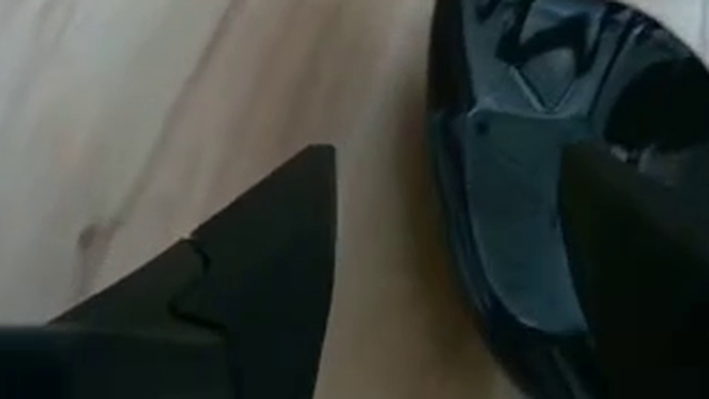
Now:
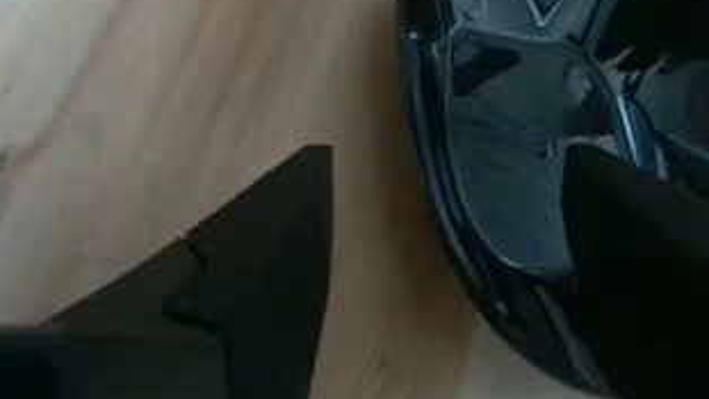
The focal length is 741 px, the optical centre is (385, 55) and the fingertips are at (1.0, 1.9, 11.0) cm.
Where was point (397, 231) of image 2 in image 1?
[426, 301]
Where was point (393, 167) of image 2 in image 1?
[420, 237]
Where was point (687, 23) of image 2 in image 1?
[683, 102]
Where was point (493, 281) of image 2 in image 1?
[511, 339]
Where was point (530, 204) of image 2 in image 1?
[544, 266]
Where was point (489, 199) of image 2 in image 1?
[508, 265]
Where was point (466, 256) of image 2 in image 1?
[485, 312]
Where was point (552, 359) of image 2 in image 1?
out of view
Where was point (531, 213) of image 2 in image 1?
[545, 275]
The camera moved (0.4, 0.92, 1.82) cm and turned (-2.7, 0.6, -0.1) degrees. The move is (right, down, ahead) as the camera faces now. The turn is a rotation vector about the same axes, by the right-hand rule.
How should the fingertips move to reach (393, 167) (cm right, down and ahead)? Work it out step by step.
Match in image 1: (420, 237)
Lens distortion: small
With the camera's turn undone = (420, 237) rotated by (2.7, -0.6, 0.1) degrees = (412, 200)
Disparity in y = 200 - 167 = 33 px
Pixels from centre = 200 - 55 = 145 px
Depth = (focal length · move down - pixels from centre · move ahead) / disparity = (741 · 0.92 - 145 · 1.82) / 33 = (681.72 - 263.9) / 33 = 417.82 / 33 = 12.7 cm
Right of the camera = (x - centre x) · depth / focal length = (393 - 385) · 12.7 / 741 = 0.1 cm
Down from the camera = (y - centre y) · depth / focal length = (167 - 55) · 12.7 / 741 = 1.9 cm
Offset = (right, down, depth) - fingertips = (0.1, 1.9, 12.7) - (1.0, 1.9, 11.0) = (-0.9, 0.0, 1.7) cm
Between the fingers? no
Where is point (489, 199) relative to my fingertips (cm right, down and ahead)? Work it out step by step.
Match in image 1: (508, 265)
Lens distortion: small
With the camera's turn undone = (508, 265) rotated by (2.7, -0.6, 0.1) degrees = (498, 228)
Disparity in y = 228 - 199 = 29 px
Pixels from centre = 228 - 55 = 173 px
Depth = (focal length · move down - pixels from centre · move ahead) / disparity = (741 · 0.92 - 173 · 1.82) / 29 = (681.72 - 314.86) / 29 = 366.86 / 29 = 12.7 cm
Right of the camera = (x - centre x) · depth / focal length = (489 - 385) · 12.7 / 741 = 1.8 cm
Down from the camera = (y - centre y) · depth / focal length = (199 - 55) · 12.7 / 741 = 2.5 cm
Offset = (right, down, depth) - fingertips = (1.8, 2.5, 12.7) - (1.0, 1.9, 11.0) = (0.8, 0.6, 1.7) cm
Between the fingers? maybe
